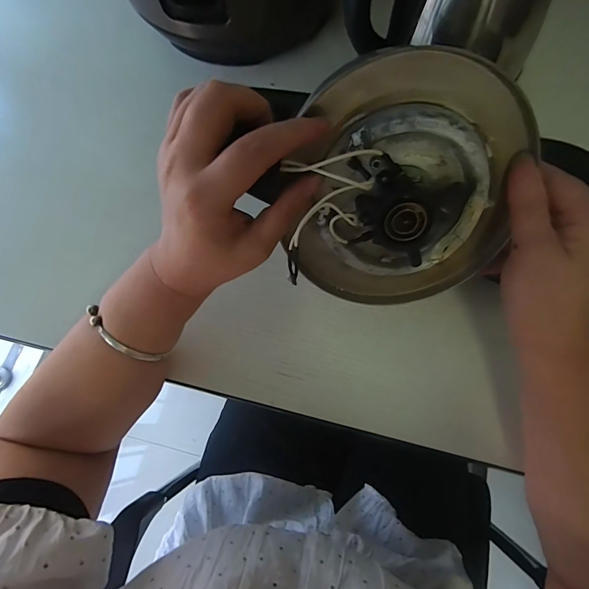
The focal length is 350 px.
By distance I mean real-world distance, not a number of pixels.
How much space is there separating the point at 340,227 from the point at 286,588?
0.24 metres

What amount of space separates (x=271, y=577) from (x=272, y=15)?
511 mm

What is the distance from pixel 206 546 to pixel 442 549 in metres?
0.32

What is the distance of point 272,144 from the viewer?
0.17 meters

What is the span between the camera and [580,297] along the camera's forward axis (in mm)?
179

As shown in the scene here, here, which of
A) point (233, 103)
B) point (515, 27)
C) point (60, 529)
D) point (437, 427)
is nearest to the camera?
point (233, 103)

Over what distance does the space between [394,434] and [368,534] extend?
0.23 m

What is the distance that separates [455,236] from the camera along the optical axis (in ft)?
0.74

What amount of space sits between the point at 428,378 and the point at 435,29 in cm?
32.1

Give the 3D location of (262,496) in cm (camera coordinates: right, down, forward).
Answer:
(-4.0, 26.3, 43.5)

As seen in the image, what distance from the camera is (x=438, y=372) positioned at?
0.29 m

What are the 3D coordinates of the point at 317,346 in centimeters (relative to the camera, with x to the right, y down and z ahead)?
(2.2, 4.8, 30.9)

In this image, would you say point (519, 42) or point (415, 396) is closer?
point (415, 396)

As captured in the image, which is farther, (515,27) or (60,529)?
(515,27)

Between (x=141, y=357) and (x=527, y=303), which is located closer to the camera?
(x=527, y=303)

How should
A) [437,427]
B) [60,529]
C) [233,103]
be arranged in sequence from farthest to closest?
[437,427]
[60,529]
[233,103]

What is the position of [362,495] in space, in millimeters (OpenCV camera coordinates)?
(95, 277, 451)

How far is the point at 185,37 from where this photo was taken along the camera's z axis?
0.42m

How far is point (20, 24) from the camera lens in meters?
0.75

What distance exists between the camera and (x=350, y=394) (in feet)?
0.97

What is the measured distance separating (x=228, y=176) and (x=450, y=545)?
0.49 meters

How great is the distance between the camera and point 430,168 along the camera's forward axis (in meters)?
0.21

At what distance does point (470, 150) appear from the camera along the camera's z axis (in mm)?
191
